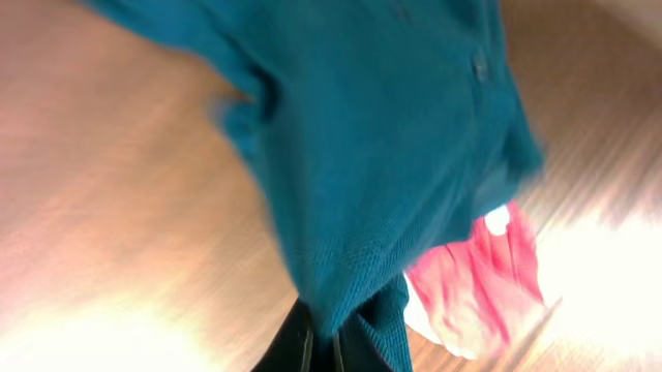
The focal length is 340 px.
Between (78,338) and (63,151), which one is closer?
(78,338)

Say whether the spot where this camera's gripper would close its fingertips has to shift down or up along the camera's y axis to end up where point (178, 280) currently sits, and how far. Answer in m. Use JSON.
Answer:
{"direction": "down", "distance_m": 0.047}

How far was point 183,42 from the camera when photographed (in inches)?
12.29

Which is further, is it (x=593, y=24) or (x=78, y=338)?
(x=593, y=24)

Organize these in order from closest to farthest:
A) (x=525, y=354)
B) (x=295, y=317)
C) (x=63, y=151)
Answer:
(x=295, y=317) < (x=525, y=354) < (x=63, y=151)

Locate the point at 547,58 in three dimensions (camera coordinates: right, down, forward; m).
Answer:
(0.207, -0.120, 0.314)

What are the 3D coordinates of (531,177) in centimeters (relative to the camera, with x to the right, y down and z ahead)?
(17.9, -0.7, 29.4)

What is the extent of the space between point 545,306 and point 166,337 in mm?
320

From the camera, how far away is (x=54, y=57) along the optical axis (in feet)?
1.029

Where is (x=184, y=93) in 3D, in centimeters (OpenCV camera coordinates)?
(-13.2, -8.5, 30.9)

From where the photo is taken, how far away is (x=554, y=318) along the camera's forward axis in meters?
0.279

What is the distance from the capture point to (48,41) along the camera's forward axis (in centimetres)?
31.6

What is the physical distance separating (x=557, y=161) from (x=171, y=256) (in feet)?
1.152

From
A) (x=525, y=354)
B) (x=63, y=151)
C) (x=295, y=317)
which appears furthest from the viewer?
(x=63, y=151)

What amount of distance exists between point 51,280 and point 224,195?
0.164 meters

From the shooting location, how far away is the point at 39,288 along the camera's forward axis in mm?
284

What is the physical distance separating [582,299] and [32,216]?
0.482 meters

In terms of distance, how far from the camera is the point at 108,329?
27.9cm

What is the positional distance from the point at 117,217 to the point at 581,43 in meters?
0.457

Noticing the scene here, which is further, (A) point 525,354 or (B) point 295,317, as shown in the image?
(A) point 525,354

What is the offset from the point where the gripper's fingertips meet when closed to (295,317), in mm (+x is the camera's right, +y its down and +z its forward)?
(-7, -5, -20)

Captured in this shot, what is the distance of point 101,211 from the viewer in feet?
0.962

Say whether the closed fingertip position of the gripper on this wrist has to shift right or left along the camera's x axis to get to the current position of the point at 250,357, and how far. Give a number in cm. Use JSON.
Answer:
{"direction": "left", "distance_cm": 6.3}

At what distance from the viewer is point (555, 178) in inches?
11.70

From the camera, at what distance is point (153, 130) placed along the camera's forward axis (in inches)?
11.95

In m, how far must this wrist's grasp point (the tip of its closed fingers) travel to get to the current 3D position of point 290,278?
0.198

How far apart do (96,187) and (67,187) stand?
2.6 cm
